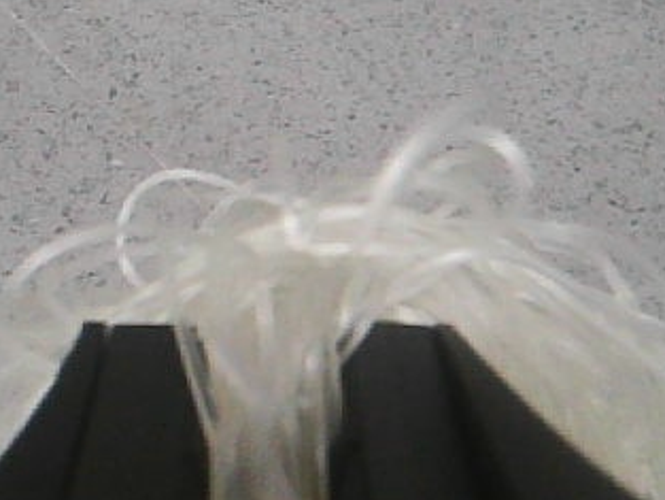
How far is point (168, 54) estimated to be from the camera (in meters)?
0.340

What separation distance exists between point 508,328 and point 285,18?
9.05 inches

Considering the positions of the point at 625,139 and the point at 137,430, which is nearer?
the point at 137,430

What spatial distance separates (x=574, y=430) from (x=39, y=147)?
0.219 meters

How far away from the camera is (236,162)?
12.36 inches

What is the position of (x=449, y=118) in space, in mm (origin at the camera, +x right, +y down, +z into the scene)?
(36, -41, 325)

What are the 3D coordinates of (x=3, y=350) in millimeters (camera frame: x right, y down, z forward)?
(-86, 26, 270)

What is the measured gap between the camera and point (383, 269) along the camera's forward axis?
0.138m

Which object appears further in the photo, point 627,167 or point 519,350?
point 627,167

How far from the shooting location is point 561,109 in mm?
328

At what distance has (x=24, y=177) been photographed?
1.015ft

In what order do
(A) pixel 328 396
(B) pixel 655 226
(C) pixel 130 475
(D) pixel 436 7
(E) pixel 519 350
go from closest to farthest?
(C) pixel 130 475
(A) pixel 328 396
(E) pixel 519 350
(B) pixel 655 226
(D) pixel 436 7

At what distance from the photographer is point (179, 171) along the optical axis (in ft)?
1.021

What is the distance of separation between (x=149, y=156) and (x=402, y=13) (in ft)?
0.337

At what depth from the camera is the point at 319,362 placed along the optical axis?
4.65 inches

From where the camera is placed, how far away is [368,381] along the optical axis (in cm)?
10.7

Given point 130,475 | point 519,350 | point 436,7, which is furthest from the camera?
point 436,7

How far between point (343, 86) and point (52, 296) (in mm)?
116

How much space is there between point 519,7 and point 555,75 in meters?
0.034

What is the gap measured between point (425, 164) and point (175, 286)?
0.186 meters

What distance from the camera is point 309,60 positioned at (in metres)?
0.340

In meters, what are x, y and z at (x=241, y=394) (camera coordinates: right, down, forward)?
(-0.010, 0.016, 0.115)

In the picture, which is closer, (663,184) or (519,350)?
(519,350)
